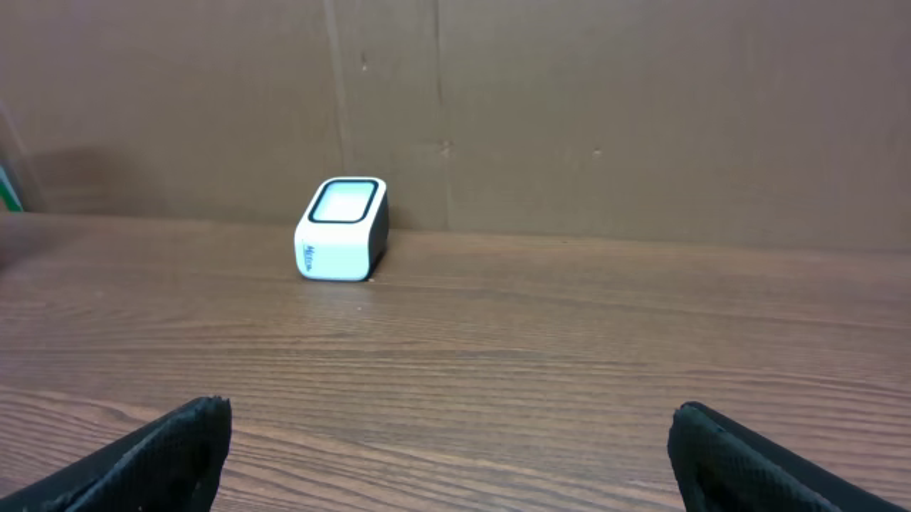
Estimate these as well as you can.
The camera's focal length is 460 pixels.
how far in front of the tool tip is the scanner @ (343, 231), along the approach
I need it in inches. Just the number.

15.9

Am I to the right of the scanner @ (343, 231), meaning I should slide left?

yes

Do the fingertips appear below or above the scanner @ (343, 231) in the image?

below

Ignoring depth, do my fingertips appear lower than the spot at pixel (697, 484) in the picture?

no

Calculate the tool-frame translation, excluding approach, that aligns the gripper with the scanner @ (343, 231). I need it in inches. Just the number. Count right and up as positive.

-4.8, -4.6

